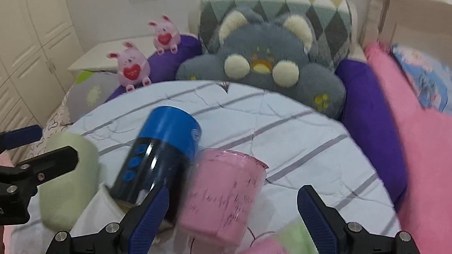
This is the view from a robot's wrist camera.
After flipping this image so left swaps with right, is the purple cushion @ (367, 117) on the right or left?
left
If the photo is cropped starting at the lower edge, would the pink cup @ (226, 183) be removed before the grey plush bear?
yes
Does reaching the pink cup with the camera take a longer move than reaching the grey plush bear?
no
Would the patterned pillow @ (327, 11) appear on the right or left if this photo were shown unmirrored?
right
